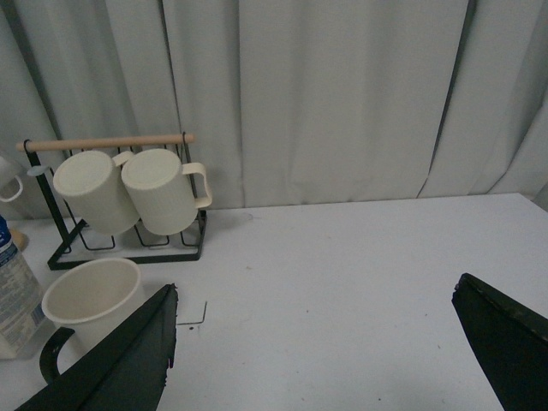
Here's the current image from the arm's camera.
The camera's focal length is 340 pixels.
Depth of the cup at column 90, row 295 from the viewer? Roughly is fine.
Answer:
About 388 millimetres from the camera.
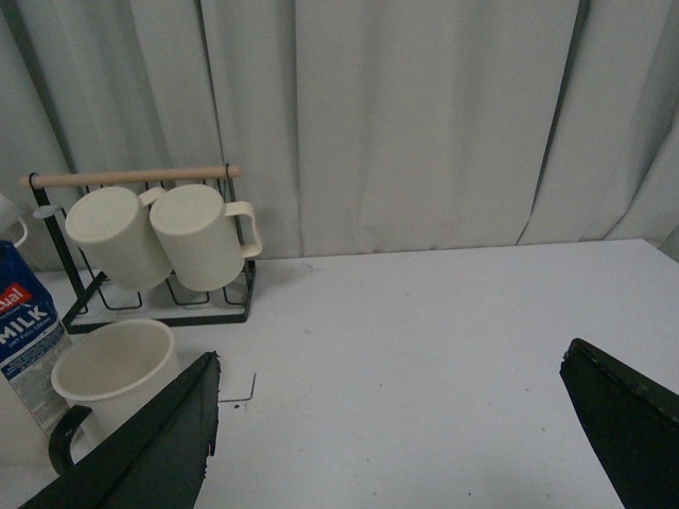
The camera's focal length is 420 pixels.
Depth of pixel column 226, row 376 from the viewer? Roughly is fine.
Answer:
About 443 millimetres from the camera.
